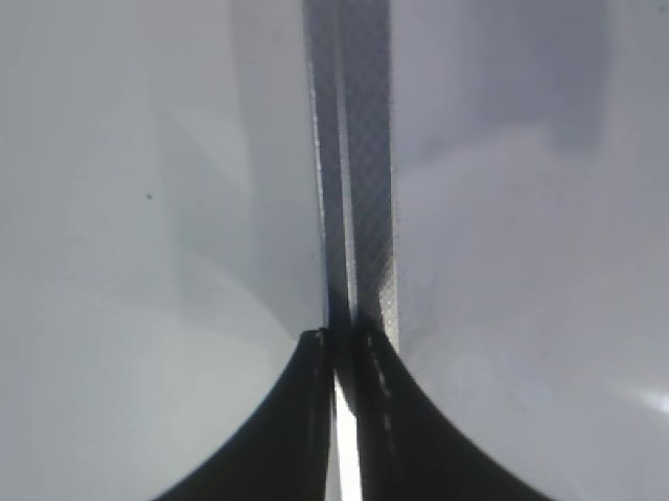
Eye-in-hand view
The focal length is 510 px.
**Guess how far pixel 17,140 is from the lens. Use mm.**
111mm or so.

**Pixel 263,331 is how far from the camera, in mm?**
126mm.

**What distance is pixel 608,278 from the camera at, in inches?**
That's 5in.

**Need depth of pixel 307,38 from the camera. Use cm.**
Its depth is about 10cm.

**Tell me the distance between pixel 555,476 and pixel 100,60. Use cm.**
Roughly 15cm.

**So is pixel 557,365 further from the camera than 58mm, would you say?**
Yep

